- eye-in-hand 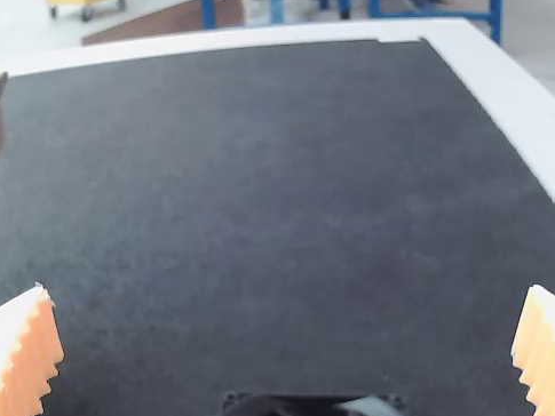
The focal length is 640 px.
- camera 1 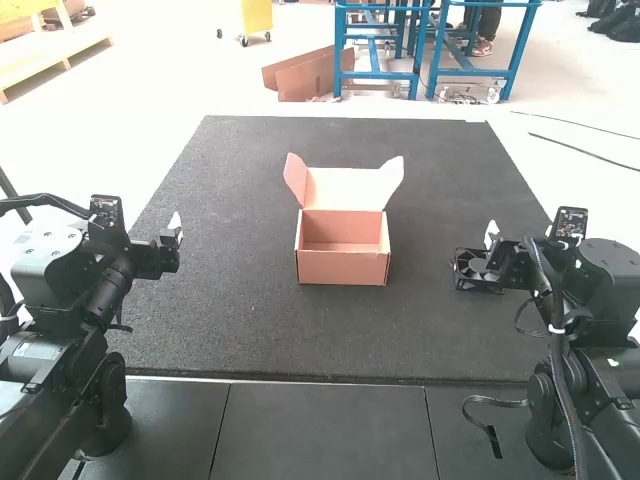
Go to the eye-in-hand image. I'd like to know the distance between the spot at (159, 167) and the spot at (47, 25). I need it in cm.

459.1 cm

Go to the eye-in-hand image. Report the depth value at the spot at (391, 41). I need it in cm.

93.7 cm

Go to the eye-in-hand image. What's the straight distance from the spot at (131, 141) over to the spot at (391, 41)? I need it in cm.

46.8 cm

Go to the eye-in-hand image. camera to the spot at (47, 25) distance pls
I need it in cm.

460.1 cm

